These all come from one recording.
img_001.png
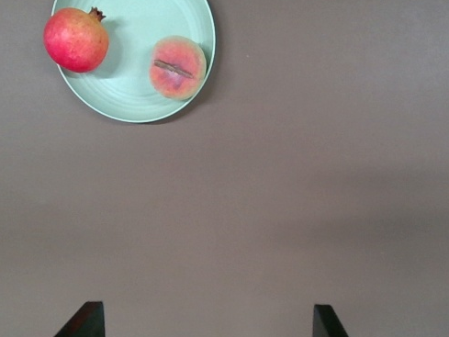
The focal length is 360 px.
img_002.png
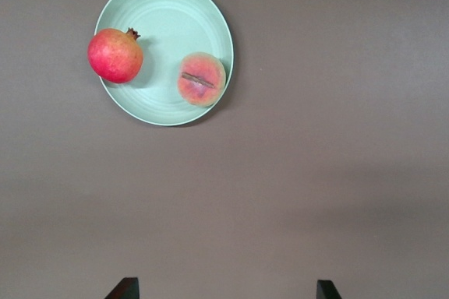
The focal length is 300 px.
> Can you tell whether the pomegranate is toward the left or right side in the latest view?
left
